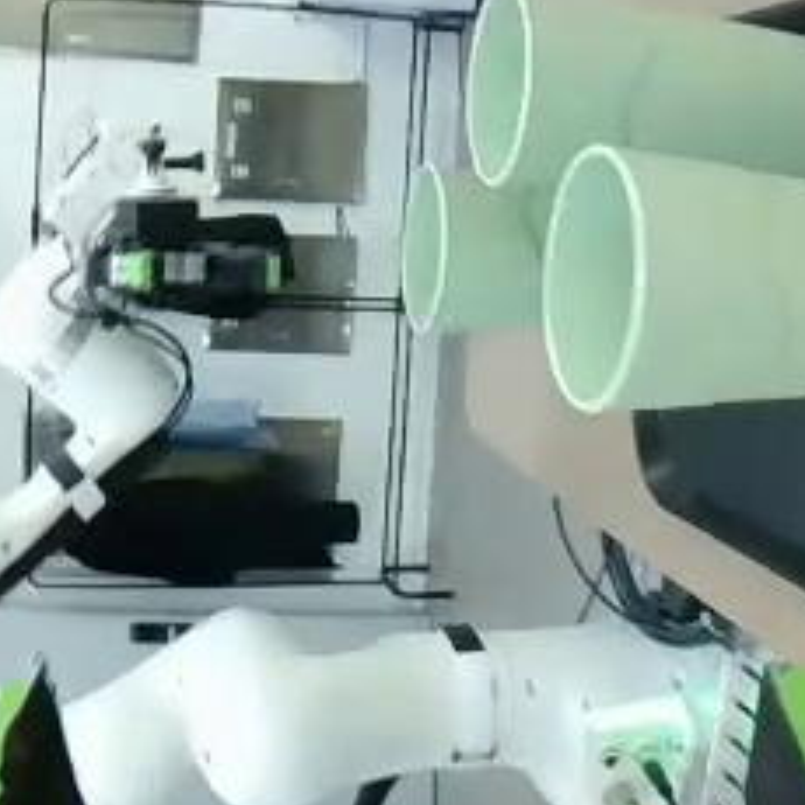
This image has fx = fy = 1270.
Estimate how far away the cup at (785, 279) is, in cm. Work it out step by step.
Physical size ≈ 7.0 cm
Edges: (785, 180), (785, 397)
Apparent size = 397 − 180 = 217 px
Depth = focal length × physical size ÷ apparent size = 1270 × 7.0 ÷ 217 = 41.0 cm
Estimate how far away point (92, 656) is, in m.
4.178
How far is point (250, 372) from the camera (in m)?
4.252
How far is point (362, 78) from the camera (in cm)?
427.4
